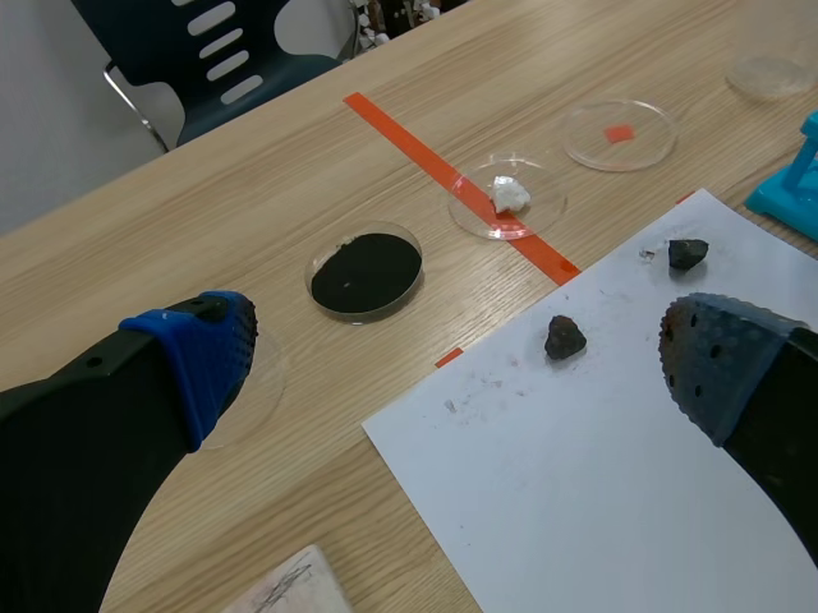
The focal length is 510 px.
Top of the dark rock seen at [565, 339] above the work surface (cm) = 1.8
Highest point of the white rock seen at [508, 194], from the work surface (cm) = 1.6
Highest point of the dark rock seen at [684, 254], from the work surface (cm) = 1.8
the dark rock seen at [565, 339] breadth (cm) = 2.4
